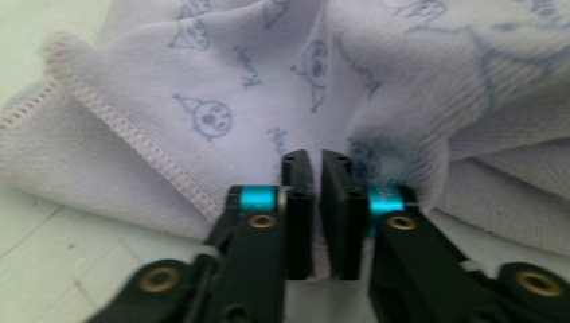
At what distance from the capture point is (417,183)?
0.268 ft

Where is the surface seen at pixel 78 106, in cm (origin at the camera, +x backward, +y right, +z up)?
(-10.2, -7.3, 1.9)

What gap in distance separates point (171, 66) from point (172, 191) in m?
0.063

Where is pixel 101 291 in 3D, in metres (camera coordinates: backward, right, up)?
(-0.101, -0.064, -0.046)

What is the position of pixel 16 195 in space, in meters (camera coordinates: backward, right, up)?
(-0.124, -0.115, -0.015)

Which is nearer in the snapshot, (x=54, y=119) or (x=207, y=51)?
(x=54, y=119)

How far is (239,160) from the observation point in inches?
4.23

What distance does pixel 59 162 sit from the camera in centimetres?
9.8

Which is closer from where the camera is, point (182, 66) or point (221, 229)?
point (221, 229)

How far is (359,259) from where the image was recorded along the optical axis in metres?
0.078

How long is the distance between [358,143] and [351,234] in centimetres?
3.1

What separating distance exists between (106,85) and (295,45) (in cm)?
8.5

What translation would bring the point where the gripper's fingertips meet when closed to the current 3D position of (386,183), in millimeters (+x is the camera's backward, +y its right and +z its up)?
(26, 20, 0)

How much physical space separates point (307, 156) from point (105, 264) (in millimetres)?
83

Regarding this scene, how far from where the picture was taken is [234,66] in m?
0.137

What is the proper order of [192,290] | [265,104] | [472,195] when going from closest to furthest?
[192,290] < [472,195] < [265,104]

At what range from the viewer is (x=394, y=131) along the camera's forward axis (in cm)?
8.1

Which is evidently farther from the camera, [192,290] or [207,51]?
[207,51]

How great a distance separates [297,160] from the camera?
0.095 m

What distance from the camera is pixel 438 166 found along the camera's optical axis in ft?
0.256

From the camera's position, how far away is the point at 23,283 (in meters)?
0.104

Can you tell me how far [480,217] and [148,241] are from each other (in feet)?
0.362

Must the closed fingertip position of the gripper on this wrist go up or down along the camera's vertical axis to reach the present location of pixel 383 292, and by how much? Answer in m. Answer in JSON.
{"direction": "down", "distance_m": 0.025}

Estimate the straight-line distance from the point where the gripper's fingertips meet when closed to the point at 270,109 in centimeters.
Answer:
3.5

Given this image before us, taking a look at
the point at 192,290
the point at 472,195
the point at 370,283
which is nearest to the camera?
the point at 192,290

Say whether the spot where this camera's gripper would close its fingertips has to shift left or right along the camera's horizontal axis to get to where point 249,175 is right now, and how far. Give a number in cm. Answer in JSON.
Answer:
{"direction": "left", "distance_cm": 2.3}

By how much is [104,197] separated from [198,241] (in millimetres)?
35
